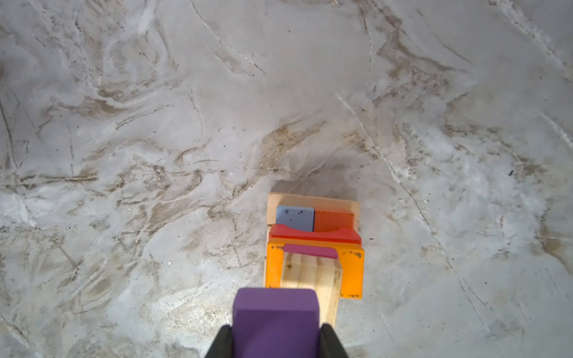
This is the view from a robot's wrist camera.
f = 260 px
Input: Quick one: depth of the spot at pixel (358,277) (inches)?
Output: 6.0 in
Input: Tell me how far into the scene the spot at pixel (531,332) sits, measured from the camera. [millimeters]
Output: 224 mm
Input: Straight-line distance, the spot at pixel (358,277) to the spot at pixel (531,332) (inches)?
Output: 7.5 in
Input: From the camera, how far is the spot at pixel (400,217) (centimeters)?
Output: 22.6 cm
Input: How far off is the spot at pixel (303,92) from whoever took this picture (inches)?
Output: 8.9 in
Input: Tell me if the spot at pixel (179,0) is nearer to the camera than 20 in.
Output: yep
